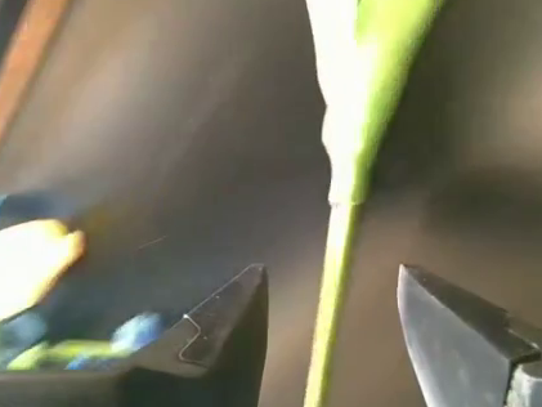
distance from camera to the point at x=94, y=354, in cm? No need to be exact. 20 centimeters
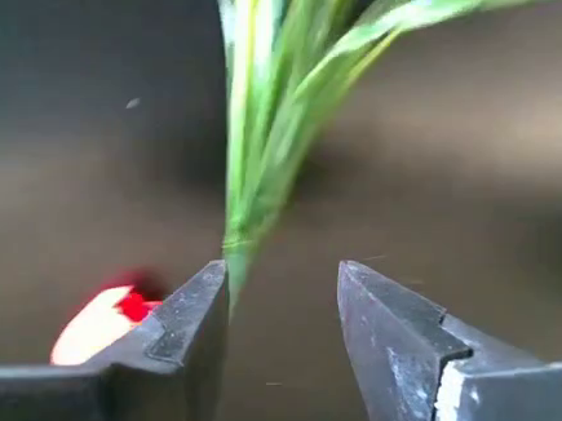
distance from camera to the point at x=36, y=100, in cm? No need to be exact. 16 centimeters
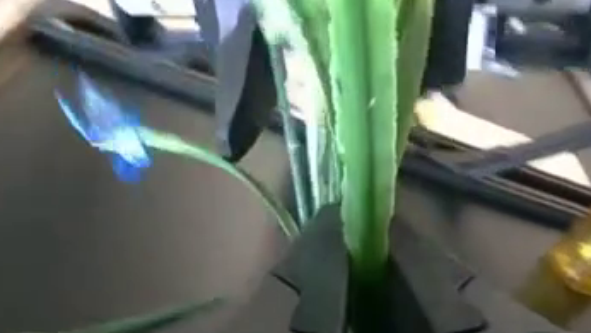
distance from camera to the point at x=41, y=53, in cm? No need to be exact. 57 centimeters
